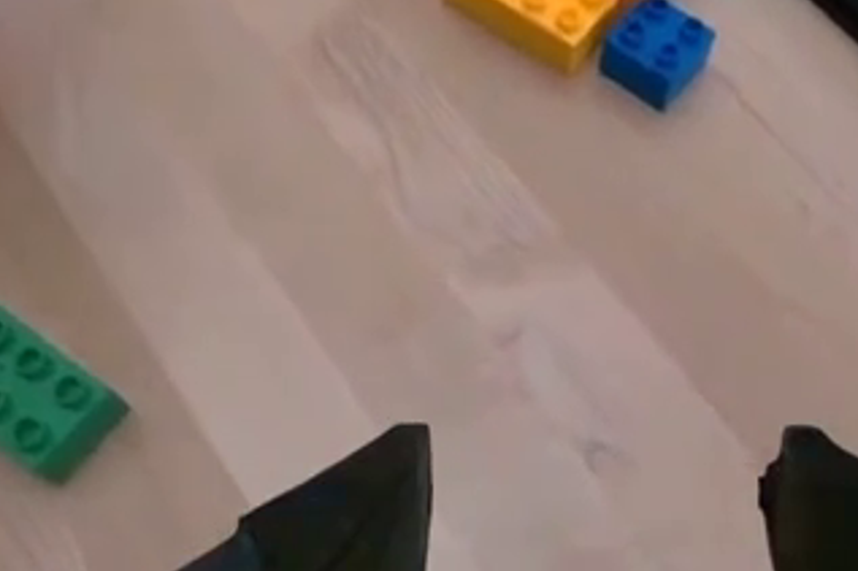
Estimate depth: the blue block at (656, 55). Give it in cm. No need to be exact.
33 cm
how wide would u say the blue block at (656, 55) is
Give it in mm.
35 mm
